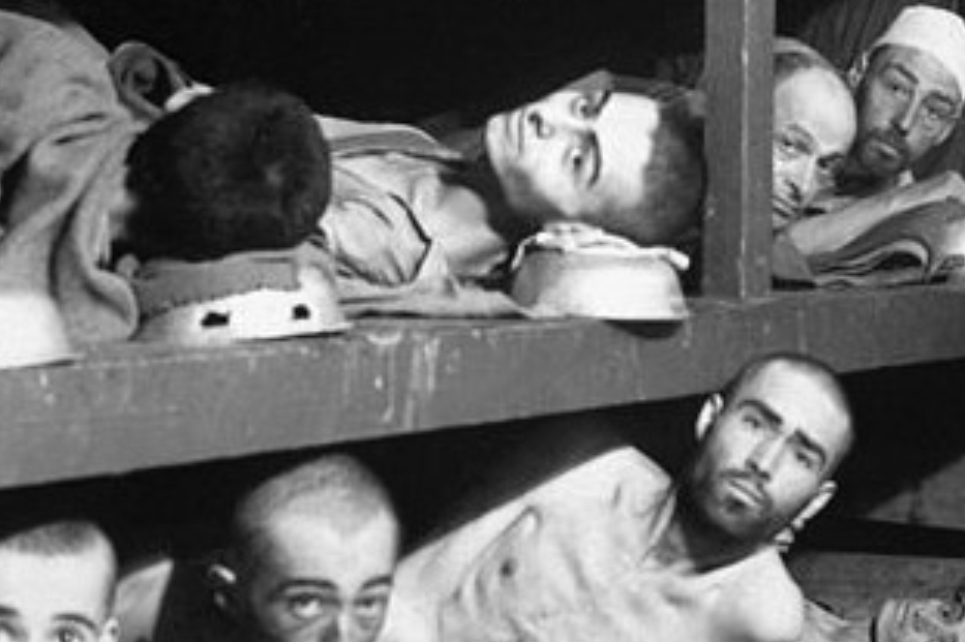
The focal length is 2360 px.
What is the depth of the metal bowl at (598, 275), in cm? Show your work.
Edge pixels: (510, 270), (684, 281)
True size ~ 27.9 cm
Size in the image = sqrt((684 - 510)**2 + (281 - 270)**2) = 174 px
Depth = focal length * true size / size in the image = 2360 * 27.9 / 174 = 378.4 cm
